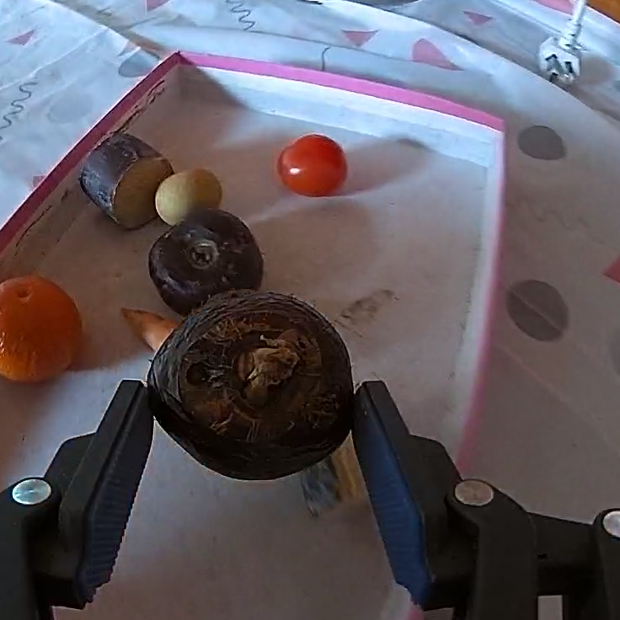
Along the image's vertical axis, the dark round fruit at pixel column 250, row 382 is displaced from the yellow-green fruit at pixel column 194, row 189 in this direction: down.
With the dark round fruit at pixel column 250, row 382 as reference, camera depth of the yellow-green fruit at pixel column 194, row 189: farther.
